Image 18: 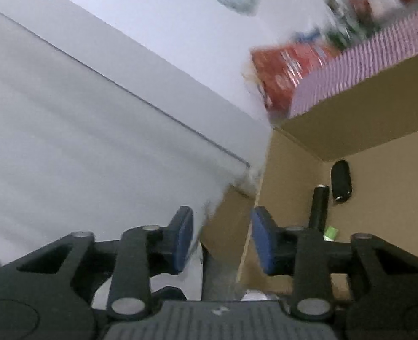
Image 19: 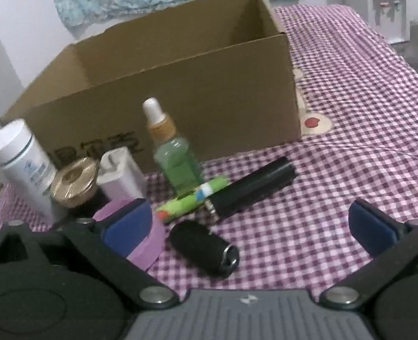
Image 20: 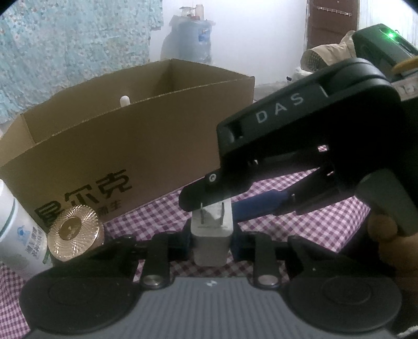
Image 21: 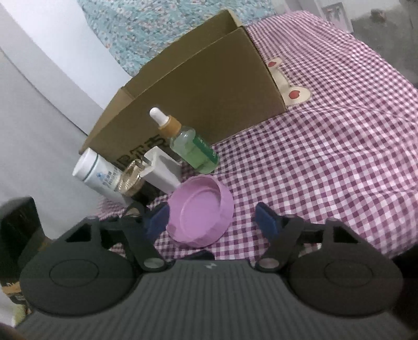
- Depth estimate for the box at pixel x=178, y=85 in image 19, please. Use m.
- 0.29m
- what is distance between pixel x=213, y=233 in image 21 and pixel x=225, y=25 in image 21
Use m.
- 0.39m
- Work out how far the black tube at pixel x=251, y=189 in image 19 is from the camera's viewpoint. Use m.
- 0.28m
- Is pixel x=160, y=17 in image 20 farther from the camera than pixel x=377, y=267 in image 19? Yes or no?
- yes
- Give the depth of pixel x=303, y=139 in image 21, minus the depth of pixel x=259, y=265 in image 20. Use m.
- 0.15m
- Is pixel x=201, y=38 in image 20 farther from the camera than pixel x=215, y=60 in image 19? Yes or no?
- yes
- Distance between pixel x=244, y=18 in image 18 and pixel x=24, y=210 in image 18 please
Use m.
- 1.34m
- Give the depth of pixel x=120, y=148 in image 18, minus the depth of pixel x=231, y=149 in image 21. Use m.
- 1.05m
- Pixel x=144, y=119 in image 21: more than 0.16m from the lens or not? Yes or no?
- yes
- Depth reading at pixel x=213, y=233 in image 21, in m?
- 0.21m
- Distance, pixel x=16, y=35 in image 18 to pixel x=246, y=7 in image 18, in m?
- 1.12m
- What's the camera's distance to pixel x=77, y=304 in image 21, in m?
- 0.03m
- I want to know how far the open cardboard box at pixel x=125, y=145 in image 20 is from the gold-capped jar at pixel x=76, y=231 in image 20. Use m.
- 0.09m
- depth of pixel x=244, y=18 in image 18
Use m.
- 1.47m
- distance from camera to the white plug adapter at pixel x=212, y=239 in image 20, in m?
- 0.11m
